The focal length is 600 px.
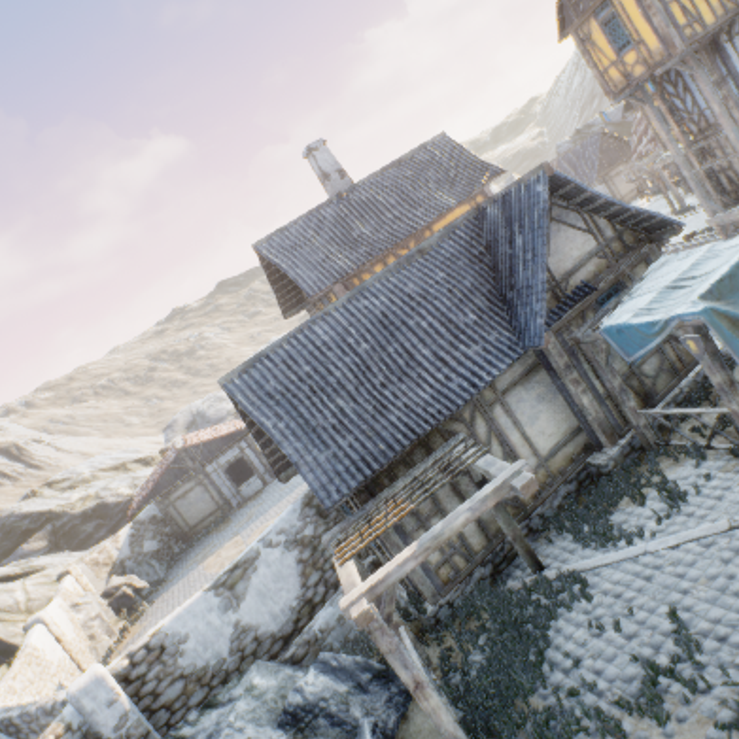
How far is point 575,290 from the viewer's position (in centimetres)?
1349

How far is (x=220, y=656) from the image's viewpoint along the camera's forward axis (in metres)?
13.2

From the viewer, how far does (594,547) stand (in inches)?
446

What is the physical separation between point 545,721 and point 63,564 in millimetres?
27090

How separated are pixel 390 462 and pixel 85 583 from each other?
72.8ft

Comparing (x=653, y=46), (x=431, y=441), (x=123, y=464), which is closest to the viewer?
(x=431, y=441)

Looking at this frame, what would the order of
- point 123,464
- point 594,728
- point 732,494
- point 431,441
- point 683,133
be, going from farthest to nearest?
point 123,464
point 683,133
point 431,441
point 732,494
point 594,728

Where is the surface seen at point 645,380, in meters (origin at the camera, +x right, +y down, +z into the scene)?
(6.40, 0.22, 13.63)

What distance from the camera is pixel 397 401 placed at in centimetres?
1245

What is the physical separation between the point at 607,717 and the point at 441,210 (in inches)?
744

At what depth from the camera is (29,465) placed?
227 feet

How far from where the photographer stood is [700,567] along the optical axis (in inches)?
363

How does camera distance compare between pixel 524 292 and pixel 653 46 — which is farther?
pixel 653 46

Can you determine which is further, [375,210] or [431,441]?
[375,210]

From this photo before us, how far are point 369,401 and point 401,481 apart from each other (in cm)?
199

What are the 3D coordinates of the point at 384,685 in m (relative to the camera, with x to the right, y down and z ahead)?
(0.32, 5.55, 11.08)

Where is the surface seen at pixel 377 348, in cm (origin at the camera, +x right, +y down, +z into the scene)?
(21, -50, 1332)

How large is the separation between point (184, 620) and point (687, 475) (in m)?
10.5

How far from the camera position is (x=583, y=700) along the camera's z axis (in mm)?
8319

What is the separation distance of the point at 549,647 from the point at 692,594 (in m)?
2.40

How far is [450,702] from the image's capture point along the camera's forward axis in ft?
33.5

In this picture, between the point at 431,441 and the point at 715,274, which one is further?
the point at 431,441

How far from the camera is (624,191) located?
4552cm
